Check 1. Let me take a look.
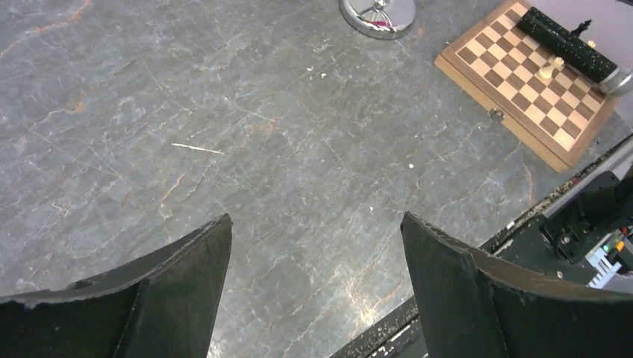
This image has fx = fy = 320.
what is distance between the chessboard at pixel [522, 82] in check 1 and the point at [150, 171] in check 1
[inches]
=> 24.5 in
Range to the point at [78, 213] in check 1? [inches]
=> The depth is 15.0 in.
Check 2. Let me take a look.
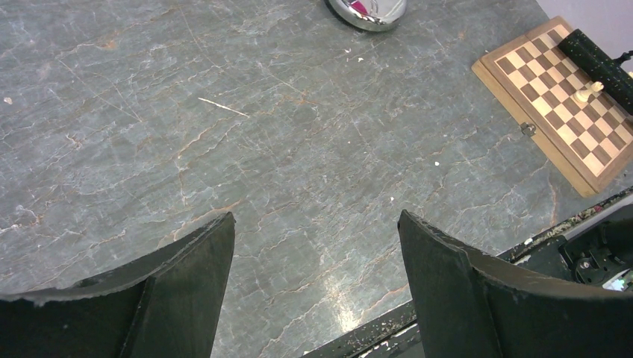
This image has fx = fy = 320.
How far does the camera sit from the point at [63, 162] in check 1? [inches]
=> Approximately 15.7 in.
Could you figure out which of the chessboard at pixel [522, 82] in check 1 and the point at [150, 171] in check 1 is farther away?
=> The chessboard at pixel [522, 82] in check 1, I'd say.
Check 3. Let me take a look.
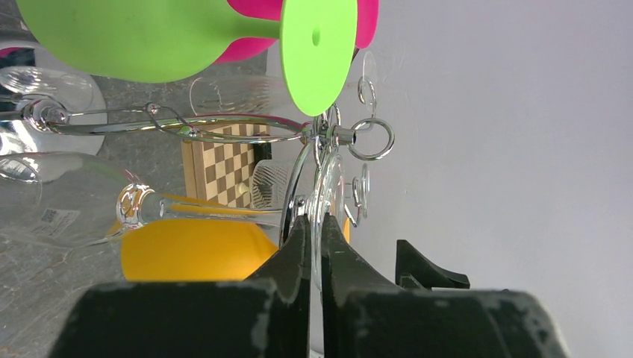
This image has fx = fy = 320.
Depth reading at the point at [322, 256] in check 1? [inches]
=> The depth is 16.4 in.
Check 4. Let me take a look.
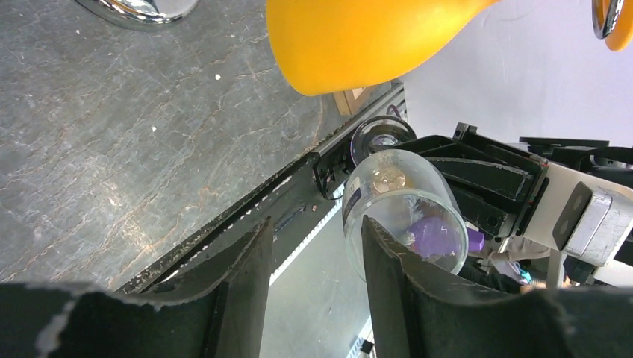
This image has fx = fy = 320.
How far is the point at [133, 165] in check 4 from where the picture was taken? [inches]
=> The point at [133, 165] in check 4 sits about 12.1 in away.
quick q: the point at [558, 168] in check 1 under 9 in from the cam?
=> no
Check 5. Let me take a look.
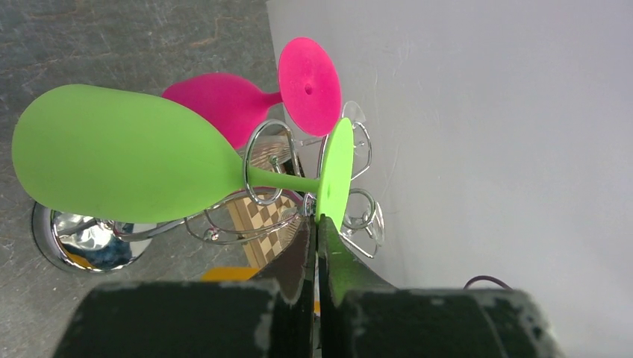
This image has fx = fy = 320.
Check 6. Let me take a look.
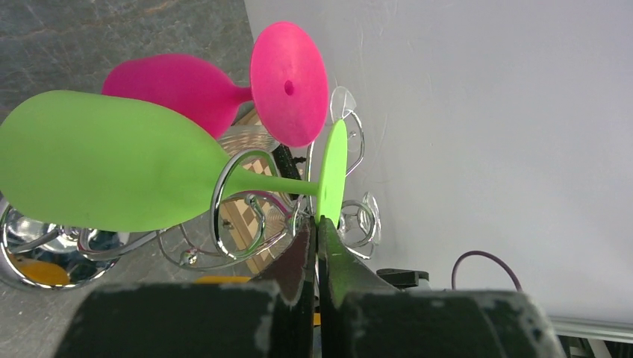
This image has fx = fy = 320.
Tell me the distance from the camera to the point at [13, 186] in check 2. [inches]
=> I'd estimate 13.0 in.
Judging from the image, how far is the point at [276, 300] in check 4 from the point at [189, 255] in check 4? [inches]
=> 7.1 in or so.
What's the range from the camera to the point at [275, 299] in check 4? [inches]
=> I'd estimate 19.6 in.
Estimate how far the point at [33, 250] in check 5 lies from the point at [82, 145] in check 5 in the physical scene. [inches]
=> 12.3 in or so.
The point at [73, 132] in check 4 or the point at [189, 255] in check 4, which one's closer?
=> Pretty sure it's the point at [73, 132] in check 4.
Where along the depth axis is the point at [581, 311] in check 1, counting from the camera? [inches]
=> Somewhere near 1.9 in.
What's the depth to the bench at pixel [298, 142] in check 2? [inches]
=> The depth is 16.9 in.
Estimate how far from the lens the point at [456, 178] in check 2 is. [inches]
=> Depth: 18.6 in.
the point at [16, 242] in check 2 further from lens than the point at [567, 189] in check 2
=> no
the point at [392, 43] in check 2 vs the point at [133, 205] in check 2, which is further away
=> The point at [392, 43] in check 2 is more distant.
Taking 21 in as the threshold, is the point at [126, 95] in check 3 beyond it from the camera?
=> no
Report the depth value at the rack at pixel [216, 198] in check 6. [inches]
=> 6.3 in.
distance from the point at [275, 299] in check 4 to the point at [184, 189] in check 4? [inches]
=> About 9.4 in apart.
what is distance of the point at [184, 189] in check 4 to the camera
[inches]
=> I'd say 13.9 in.
